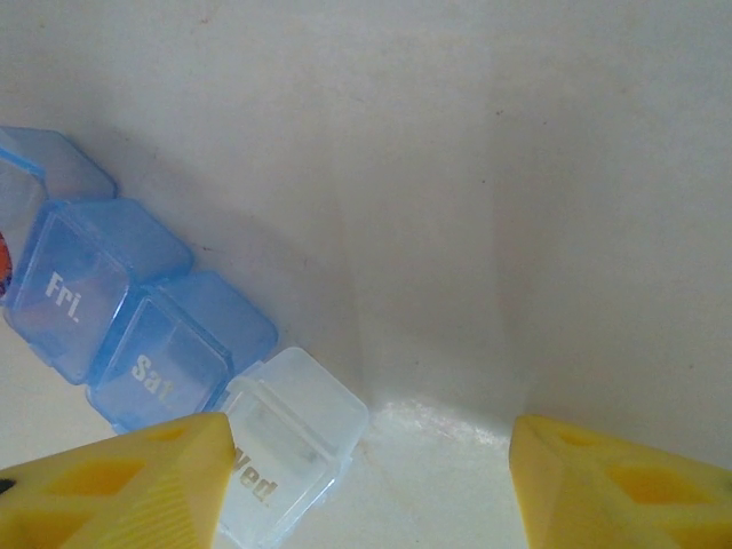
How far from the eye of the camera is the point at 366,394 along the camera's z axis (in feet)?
0.350

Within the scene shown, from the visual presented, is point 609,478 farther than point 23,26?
No

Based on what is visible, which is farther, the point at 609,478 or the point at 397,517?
the point at 397,517

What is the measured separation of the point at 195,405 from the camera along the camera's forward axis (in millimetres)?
95

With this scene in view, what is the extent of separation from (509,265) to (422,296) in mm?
19

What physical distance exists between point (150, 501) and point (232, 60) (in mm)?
87

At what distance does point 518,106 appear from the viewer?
8.3cm

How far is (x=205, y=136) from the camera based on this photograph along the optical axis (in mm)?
105

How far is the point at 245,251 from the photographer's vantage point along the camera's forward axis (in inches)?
4.28

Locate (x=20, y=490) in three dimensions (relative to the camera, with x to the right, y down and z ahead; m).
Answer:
(-0.048, 0.030, 0.062)

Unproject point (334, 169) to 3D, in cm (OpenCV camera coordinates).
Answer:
(-0.6, -2.3, 9.7)

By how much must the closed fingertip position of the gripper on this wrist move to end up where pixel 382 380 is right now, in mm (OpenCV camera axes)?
(3, -9, 10)

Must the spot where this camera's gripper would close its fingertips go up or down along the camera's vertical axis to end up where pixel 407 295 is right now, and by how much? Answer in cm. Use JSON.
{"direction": "up", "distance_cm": 2.9}

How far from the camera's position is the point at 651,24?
7.4cm

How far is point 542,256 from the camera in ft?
0.285

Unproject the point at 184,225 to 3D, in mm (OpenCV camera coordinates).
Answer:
(-45, -12, 113)

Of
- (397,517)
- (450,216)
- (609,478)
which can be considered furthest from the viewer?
(397,517)

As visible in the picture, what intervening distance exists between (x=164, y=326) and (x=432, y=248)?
0.058 meters

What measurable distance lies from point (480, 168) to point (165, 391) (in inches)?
3.17

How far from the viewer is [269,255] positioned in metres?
0.107

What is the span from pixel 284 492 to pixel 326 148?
0.073 metres

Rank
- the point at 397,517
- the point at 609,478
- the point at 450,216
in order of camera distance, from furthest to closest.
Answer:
the point at 397,517 > the point at 450,216 > the point at 609,478

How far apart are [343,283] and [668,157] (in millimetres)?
66

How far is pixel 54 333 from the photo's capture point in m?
0.104

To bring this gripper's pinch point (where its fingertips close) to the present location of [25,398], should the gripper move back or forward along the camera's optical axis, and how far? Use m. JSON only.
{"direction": "forward", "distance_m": 0.057}

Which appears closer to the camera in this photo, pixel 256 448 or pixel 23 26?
pixel 256 448

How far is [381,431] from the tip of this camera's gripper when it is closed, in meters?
0.014
